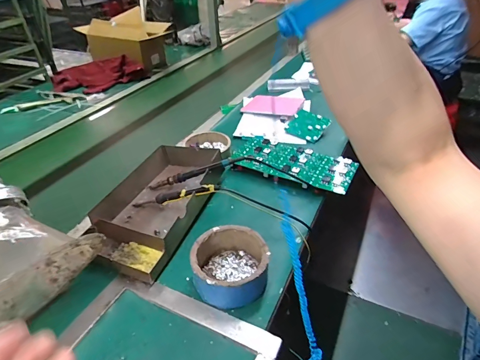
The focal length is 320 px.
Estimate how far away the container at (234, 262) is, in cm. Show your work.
Opposite edges: (230, 225), (230, 309)
Real span ≈ 13.7 cm
Span in the image = 309 − 225 = 84 px
Distance from the camera = focal length × real span ÷ span in the image = 320 × 13.7 ÷ 84 = 52.2 cm
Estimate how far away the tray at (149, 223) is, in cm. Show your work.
Opposite edges: (204, 148), (122, 274)
Real span ≈ 30.6 cm
Span in the image = √((204 − 122)² + (274 − 148)²) = 150 px
Distance from the camera = focal length × real span ÷ span in the image = 320 × 30.6 ÷ 150 = 65.3 cm
